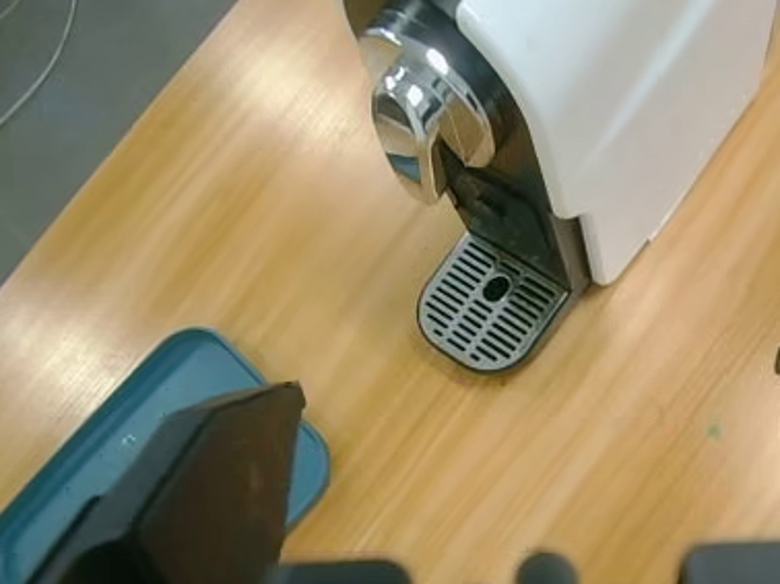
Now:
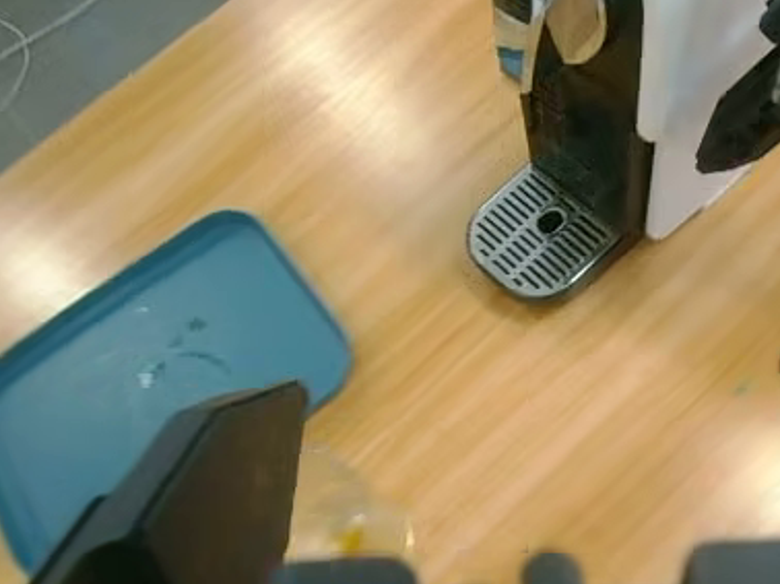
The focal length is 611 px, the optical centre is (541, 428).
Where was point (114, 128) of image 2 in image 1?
[66, 259]
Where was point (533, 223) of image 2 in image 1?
[480, 294]
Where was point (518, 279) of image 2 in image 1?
[475, 354]
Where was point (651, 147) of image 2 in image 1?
[574, 221]
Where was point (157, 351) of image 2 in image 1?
hidden
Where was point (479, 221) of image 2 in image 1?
[427, 301]
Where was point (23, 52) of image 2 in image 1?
out of view
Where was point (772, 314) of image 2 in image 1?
[736, 342]
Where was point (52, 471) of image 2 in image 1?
out of view
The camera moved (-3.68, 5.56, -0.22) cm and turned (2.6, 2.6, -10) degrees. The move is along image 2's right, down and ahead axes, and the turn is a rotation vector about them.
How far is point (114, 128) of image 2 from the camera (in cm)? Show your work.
Same point in image 1: (66, 259)
Lens distortion: small
Without the rotation = (66, 259) rotated by (-2.6, -2.6, 10) degrees = (63, 199)
Disparity in y = 199 - 128 = 71 px
Pixels from centre = 199 - 428 = -229 px
Depth = (focal length * move down - pixels from centre * move ahead) / disparity = (611 * 5.56 - (-229) * (-0.22)) / 71 = (3397.16 - 50.38) / 71 = 3346.78 / 71 = 47.1 cm
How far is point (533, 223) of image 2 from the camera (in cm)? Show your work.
Same point in image 1: (480, 294)
Lens distortion: small
Without the rotation = (480, 294) rotated by (-2.6, -2.6, 10) degrees = (474, 311)
Disparity in y = 311 - 223 = 88 px
Pixels from centre = 311 - 428 = -117 px
Depth = (focal length * move down - pixels from centre * move ahead) / disparity = (611 * 5.56 - (-117) * (-0.22)) / 88 = (3397.16 - 25.74) / 88 = 3371.42 / 88 = 38.3 cm
